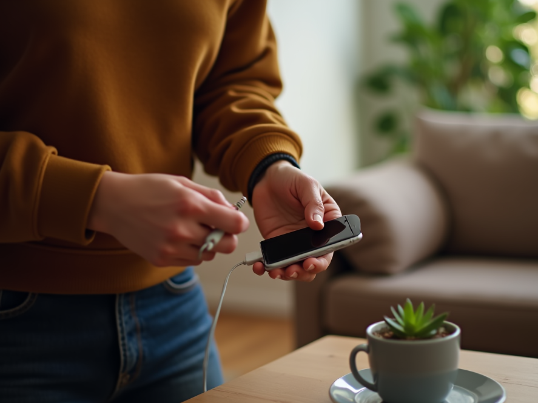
Q1. how long is the thing, the ribbed sweater cuff at <68, 199>
Tell me briefly.
A1. 85 millimeters or so.

Q2. Measure the brown sofa cushion at <392, 216> to the gray ceramic mug at <410, 367>, straight line. Tell me briefly.
A2. Straight line: 1224 millimeters.

Q3. What's the depth of the ribbed sweater cuff at <68, 199> in this frame? Tell me briefly.
A3. 1018 millimeters from the camera.

Q4. How far away does the smartphone at <310, 242> sit from the point where this was shot? Answer in a sentence.
A4. I'd estimate 1096 millimeters.

